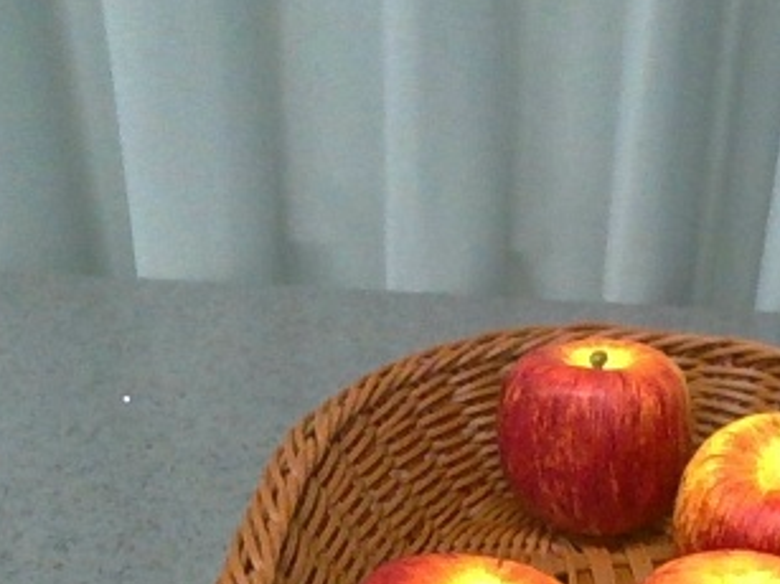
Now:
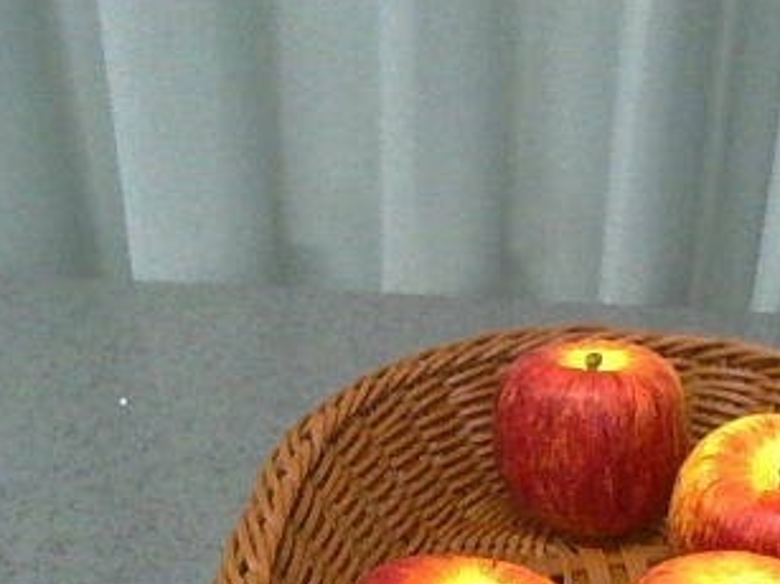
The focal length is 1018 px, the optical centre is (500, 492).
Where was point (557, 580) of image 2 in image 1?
[562, 578]
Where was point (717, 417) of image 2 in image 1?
[722, 416]
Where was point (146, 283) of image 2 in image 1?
[148, 280]
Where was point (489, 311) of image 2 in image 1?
[492, 309]
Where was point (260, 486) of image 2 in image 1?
[264, 484]
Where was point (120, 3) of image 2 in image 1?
[124, 1]
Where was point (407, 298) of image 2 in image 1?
[411, 296]
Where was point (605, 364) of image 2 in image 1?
[610, 363]
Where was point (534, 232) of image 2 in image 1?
[538, 230]
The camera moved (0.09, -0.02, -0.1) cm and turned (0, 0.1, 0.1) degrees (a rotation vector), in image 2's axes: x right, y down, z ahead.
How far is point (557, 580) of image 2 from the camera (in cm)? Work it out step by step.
Same point in image 1: (562, 578)
Lens distortion: small
Without the rotation = (562, 578) rotated by (0, -0.1, -0.1) degrees = (560, 578)
Shift in x = 560 - 557 = 3 px, too small to triangulate
Estimated depth: about 36.0 cm
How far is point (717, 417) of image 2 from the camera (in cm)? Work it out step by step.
Same point in image 1: (722, 416)
Lens distortion: small
Without the rotation = (722, 416) rotated by (0, -0.1, -0.1) degrees = (720, 416)
Shift in x = 720 - 717 = 3 px, too small to triangulate
Estimated depth: about 40.9 cm
